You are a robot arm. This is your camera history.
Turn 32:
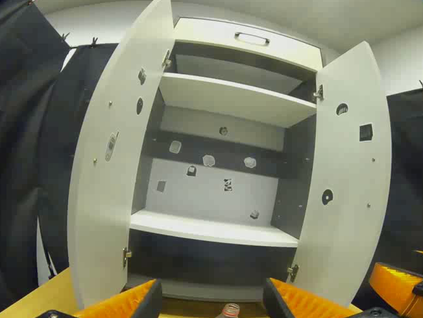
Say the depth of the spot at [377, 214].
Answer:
approx. 26.3 cm
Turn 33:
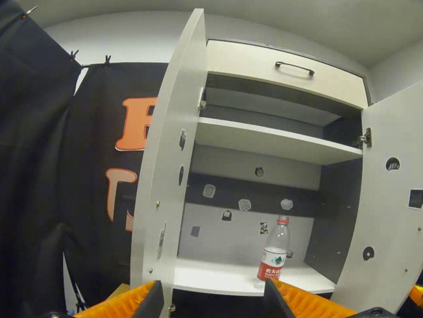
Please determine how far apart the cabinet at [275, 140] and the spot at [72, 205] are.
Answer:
approx. 85.1 cm
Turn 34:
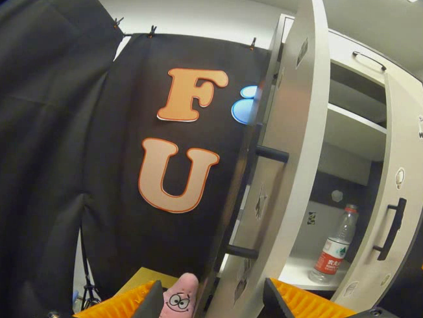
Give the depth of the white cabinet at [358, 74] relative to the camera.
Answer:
approx. 41.0 cm
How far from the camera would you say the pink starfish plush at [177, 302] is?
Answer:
approx. 39.5 cm
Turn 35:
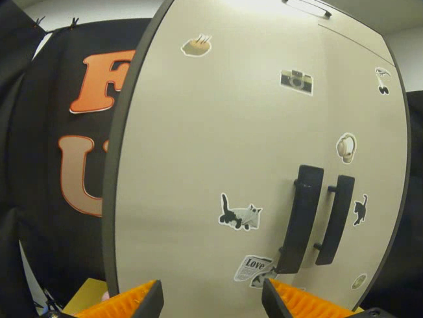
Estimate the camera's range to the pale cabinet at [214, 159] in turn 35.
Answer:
approx. 22.4 cm
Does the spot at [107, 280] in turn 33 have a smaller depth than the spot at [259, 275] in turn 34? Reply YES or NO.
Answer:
NO
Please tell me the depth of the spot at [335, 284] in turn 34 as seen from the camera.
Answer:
approx. 35.3 cm
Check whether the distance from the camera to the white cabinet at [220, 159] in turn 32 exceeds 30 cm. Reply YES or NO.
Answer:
YES
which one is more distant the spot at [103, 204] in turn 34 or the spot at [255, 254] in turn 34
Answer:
the spot at [103, 204] in turn 34
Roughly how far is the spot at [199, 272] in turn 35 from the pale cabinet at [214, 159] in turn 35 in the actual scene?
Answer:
approx. 15.7 cm
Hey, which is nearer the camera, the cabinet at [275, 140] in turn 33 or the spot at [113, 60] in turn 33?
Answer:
the cabinet at [275, 140] in turn 33
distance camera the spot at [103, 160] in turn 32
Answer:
approx. 28.9 cm
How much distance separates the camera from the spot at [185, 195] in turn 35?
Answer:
approx. 22.0 cm
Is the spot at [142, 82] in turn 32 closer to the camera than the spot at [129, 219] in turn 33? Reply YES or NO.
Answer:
YES
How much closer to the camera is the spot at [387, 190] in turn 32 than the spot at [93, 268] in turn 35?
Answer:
32.6 cm
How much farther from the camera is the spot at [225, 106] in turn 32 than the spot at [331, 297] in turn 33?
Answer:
32.3 cm
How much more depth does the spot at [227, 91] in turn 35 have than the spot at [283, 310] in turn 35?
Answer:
approx. 14.8 cm
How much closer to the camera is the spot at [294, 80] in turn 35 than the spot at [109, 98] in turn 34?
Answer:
53.7 cm
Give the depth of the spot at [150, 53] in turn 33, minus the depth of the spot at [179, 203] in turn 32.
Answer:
30.4 cm
